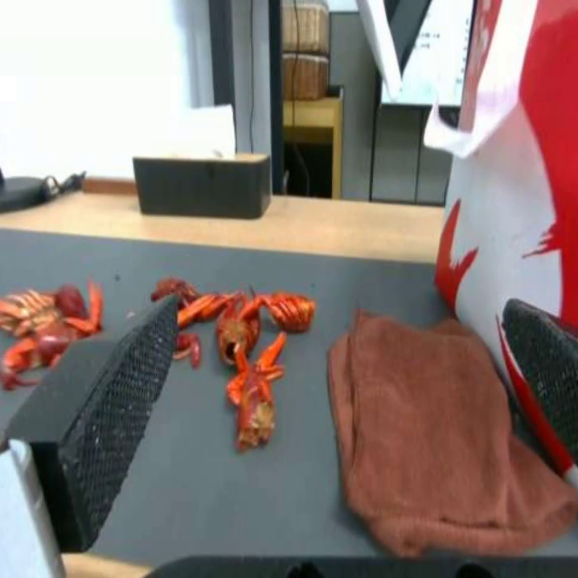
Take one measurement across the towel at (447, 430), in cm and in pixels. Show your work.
Real span ≈ 13.0 cm
Endpoints: (344, 494), (506, 394)
Span in the image = sqrt((506 - 344)^2 + (494 - 394)^2) = 190 px
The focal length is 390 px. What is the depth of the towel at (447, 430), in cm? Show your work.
Distance from the camera = focal length * real span / span in the image = 390 * 13.0 / 190 = 26.7 cm
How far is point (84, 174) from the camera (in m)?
0.86
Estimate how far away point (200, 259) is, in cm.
56.8
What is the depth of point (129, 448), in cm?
8.9
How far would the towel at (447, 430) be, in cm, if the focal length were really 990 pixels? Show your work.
Distance from the camera = focal length * real span / span in the image = 990 * 13.0 / 190 = 67.7 cm
